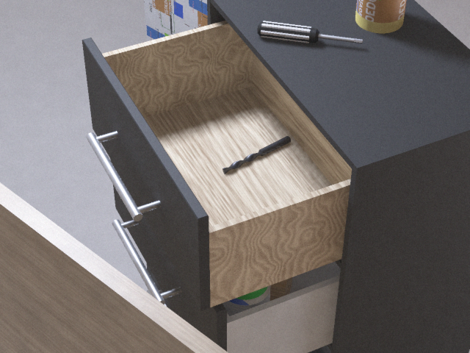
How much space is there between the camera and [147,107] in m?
1.317

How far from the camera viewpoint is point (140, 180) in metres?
1.155

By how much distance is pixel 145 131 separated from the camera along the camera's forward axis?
1.087m

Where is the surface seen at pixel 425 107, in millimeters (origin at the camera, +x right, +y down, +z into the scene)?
(211, -77, 1103)

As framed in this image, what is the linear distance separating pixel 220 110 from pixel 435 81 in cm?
32.0

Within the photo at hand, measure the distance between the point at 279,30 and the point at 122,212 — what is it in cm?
36.8

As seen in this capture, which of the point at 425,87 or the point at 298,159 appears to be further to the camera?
the point at 298,159

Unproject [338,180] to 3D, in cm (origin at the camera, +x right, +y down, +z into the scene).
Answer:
(12.5, 0.5, 121.1)

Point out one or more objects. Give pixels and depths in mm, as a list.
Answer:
- screwdriver [296,33]: 1181 mm

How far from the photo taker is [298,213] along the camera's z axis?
1.057 metres

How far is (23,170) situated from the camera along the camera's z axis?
2.950 meters

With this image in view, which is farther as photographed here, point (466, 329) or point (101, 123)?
point (466, 329)

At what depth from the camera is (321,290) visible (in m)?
1.166

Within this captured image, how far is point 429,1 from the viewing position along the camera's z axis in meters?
3.635

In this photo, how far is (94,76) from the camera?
1.212 m

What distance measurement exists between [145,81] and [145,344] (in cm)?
43.3

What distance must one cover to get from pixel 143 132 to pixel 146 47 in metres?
0.204
